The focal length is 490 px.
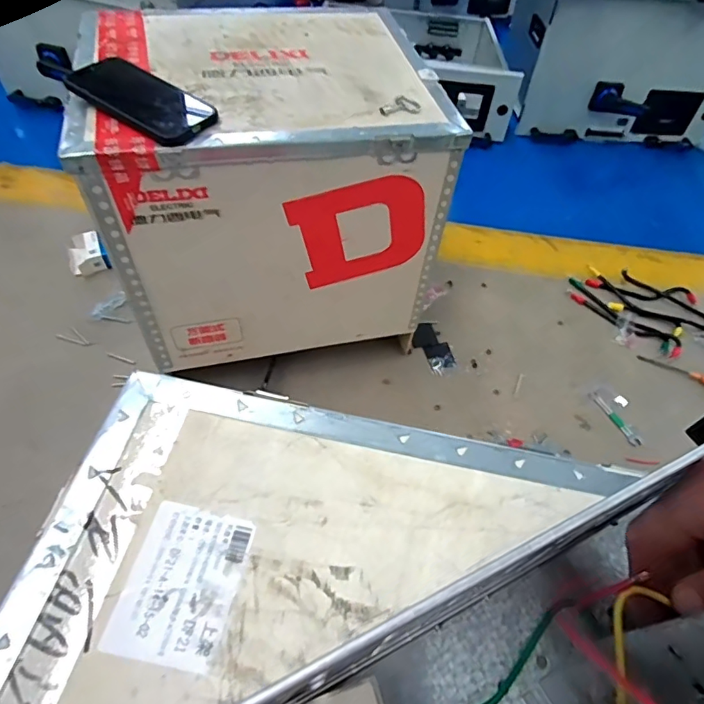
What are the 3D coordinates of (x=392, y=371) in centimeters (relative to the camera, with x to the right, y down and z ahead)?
(7.9, 3.8, 94.4)

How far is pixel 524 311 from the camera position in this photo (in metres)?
1.047

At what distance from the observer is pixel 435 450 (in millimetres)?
336

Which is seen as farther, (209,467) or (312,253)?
(312,253)

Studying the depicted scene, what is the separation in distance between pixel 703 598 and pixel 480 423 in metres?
0.689

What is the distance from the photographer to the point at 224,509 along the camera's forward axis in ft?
0.996

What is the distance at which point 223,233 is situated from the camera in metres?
0.624

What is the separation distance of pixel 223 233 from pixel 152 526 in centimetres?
41.8

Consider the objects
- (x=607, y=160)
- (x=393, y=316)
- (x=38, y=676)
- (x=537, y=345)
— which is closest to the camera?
(x=38, y=676)

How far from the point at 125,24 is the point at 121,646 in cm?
77.1

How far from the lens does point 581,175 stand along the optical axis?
1.491 metres

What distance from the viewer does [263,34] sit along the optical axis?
703 millimetres

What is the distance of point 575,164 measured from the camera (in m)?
1.480

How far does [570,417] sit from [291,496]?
729mm

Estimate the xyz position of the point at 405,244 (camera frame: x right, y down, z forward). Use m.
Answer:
(0.077, -0.154, 0.706)

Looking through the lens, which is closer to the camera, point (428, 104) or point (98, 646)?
point (98, 646)

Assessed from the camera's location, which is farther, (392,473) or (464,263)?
(464,263)

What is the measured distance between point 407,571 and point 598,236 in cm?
152.2

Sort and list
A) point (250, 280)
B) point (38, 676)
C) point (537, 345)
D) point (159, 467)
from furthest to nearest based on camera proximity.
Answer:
point (537, 345), point (250, 280), point (159, 467), point (38, 676)

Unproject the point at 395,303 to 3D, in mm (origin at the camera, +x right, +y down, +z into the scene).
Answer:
(73, -80, 820)

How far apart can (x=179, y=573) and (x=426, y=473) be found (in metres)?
0.159

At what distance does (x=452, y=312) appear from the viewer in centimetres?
102.7

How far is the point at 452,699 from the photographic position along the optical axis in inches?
9.68
